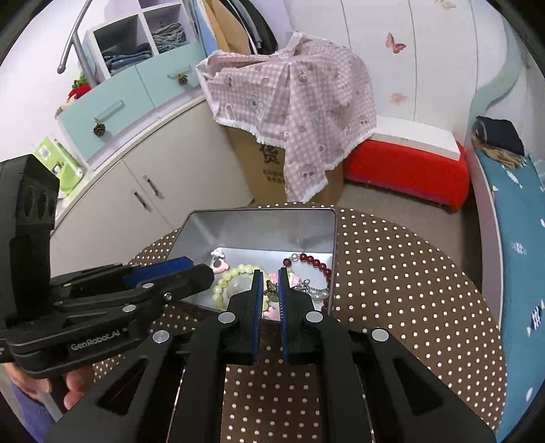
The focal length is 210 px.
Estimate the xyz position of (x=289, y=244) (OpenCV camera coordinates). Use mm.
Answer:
(21, 18, 211)

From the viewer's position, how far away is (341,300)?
0.583 ft

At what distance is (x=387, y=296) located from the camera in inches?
6.50

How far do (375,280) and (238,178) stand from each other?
1053 mm

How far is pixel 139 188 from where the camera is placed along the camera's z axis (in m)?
0.693

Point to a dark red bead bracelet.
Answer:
[315,262]

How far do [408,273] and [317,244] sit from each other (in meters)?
0.100

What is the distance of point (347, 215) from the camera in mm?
238

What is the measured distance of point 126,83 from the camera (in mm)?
554

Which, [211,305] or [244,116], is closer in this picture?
[211,305]

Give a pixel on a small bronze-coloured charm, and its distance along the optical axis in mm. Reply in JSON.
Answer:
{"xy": [271, 288], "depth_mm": 199}

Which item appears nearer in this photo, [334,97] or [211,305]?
[211,305]

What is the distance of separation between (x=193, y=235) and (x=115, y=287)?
9.7 cm

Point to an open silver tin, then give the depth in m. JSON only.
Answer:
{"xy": [259, 225], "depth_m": 0.196}

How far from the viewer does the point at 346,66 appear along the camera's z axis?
2.412 feet

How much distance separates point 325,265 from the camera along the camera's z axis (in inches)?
7.77

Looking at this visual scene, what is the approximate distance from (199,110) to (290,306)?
0.946 meters

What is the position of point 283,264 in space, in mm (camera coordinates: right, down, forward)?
(15, 38, 216)

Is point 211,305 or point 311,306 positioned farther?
point 211,305

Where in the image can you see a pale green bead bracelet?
(235,271)

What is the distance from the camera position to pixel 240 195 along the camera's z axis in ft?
3.944
